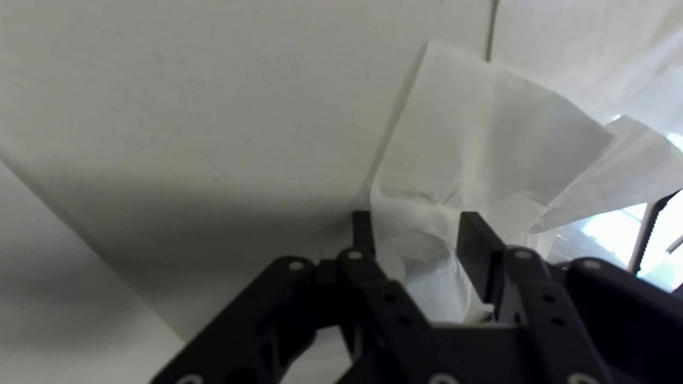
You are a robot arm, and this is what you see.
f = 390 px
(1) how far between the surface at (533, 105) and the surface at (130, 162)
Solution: Approx. 154 millimetres.
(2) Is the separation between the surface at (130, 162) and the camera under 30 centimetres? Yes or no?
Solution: Yes.
